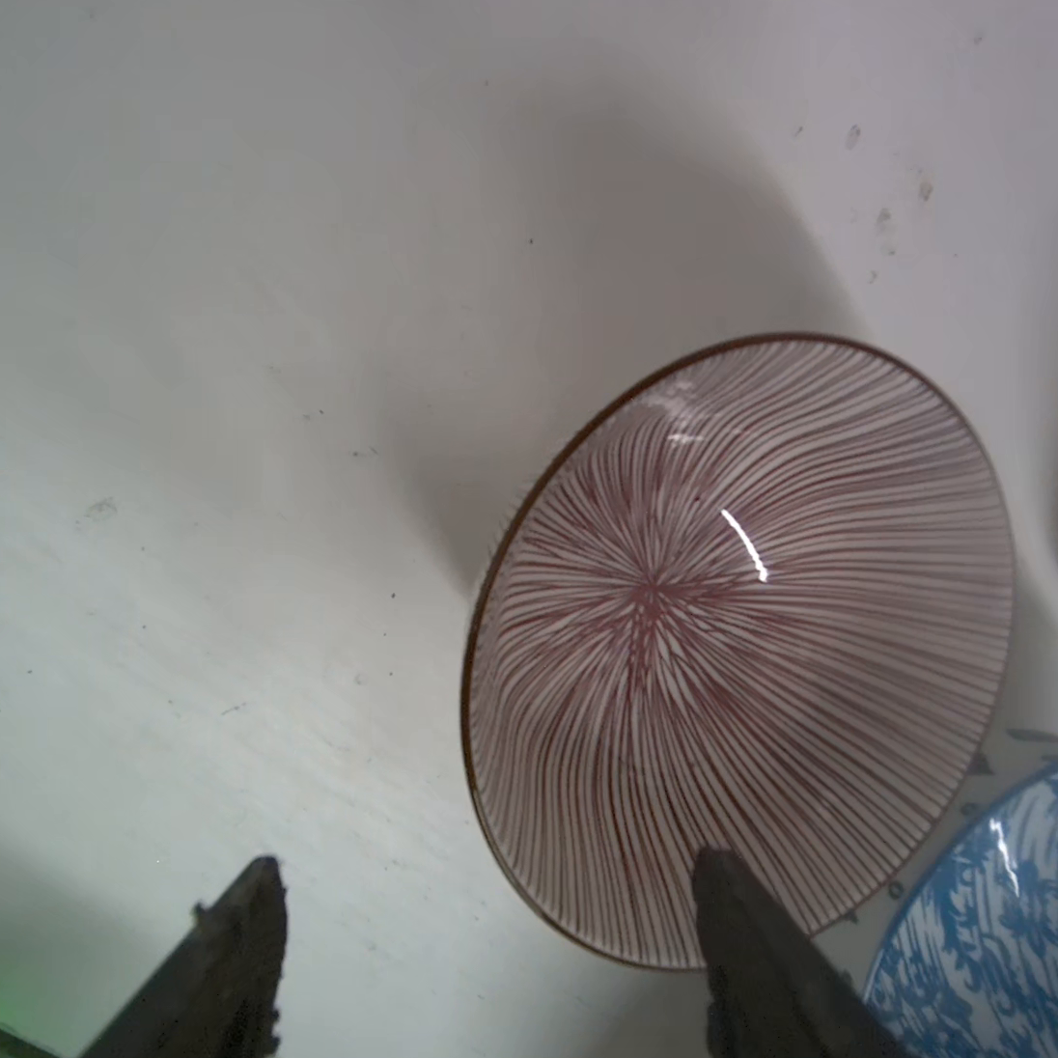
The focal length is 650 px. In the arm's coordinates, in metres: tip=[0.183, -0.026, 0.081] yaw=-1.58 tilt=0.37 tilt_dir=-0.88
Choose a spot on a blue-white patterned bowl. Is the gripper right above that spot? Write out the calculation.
Blue-white patterned bowl: at (1042, 956)
Where the gripper would land: (416, 666)
Error right in the picture ≈ 0.183 m
Error up in the picture ≈ -0.098 m
Picture right, in the arm's axes = (cos(yaw), sin(yaw)) = (cos(-1.58), sin(-1.58)) = (-0.009, -1.000)
Picture up, in the arm's axes = (-sin(yaw), cos(yaw)) = (1.000, -0.009)
Move = error right × picture right + error up × picture up = 0.183 × (-0.009, -1.000) + (-0.098) × (1.000, -0.009) = (-0.100, -0.182) m
Target = tip + move = (0.183, -0.026) + (-0.100, -0.182) = (0.083, -0.208) m
Length of the move = √((-0.100)² + (-0.182)²) = 0.208 m
Lined up (within 0.02 m)? 0.208 ≥ 0.02, so no
